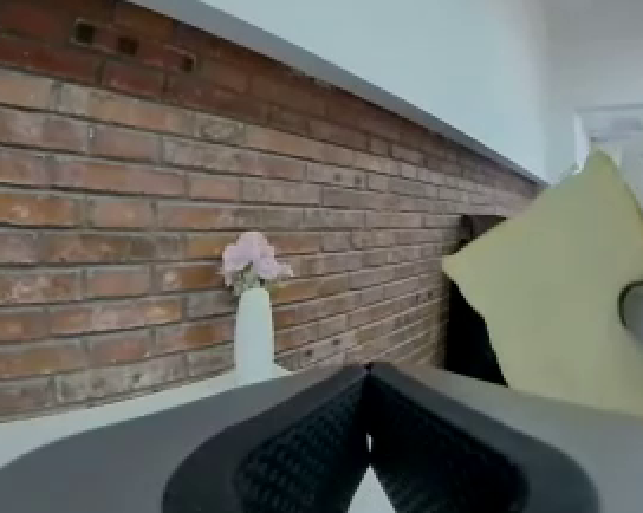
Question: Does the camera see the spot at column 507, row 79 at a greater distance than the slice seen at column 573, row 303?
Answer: Yes

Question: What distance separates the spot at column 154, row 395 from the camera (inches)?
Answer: Looks like 25.0 in.

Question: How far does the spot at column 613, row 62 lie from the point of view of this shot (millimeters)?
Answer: It's roughly 2087 mm from the lens.

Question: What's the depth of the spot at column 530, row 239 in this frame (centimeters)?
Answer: Maybe 16.7 cm.

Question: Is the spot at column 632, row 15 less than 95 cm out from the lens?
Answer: No

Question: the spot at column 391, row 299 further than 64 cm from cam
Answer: Yes

